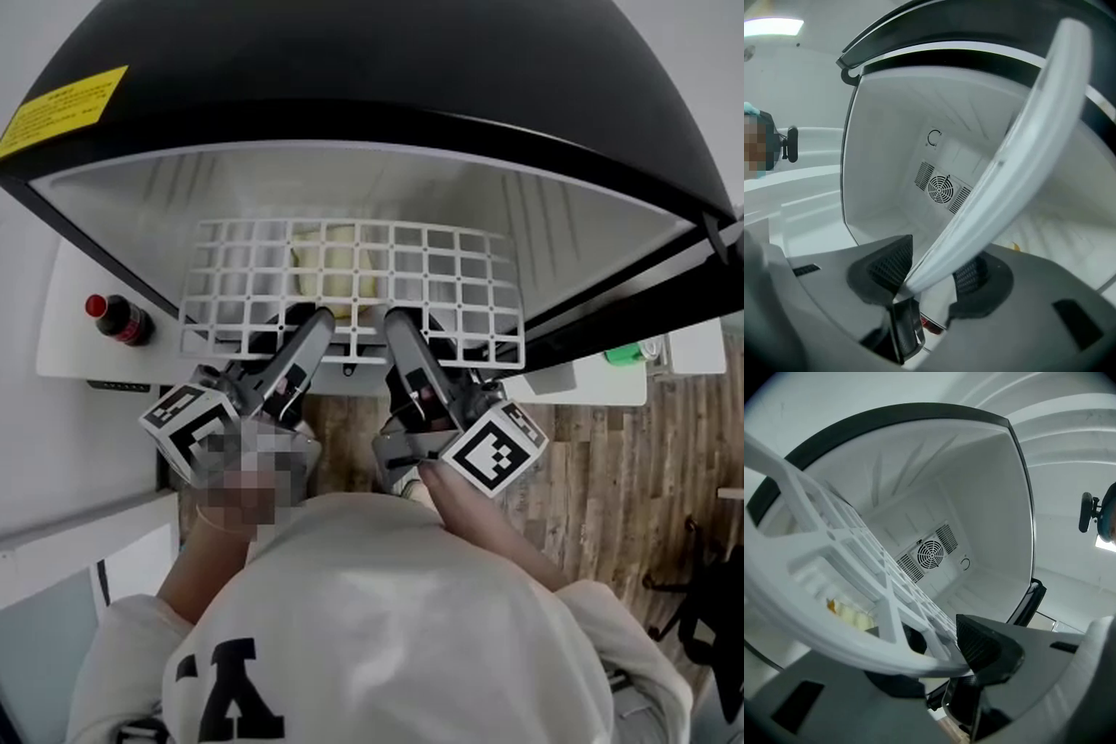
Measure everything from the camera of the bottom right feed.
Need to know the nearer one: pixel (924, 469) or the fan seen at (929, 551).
pixel (924, 469)

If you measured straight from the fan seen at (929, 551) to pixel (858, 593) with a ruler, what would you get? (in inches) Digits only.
8.6

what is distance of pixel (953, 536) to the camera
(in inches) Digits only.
13.0

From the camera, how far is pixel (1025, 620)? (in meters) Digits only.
0.203

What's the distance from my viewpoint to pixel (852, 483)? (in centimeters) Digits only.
7.1

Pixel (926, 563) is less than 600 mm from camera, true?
yes

